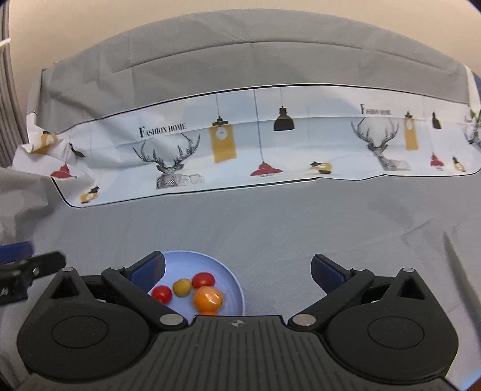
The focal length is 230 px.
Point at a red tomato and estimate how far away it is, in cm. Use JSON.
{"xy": [201, 278], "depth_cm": 30.6}
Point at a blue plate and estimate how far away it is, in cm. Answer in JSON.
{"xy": [181, 263], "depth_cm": 34.6}
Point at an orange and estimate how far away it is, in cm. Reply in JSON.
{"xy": [207, 297], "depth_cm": 27.0}
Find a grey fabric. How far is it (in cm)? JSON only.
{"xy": [197, 53], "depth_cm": 48.4}
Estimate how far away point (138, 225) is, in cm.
43.5
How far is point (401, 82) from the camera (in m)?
0.514
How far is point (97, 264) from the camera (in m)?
0.354
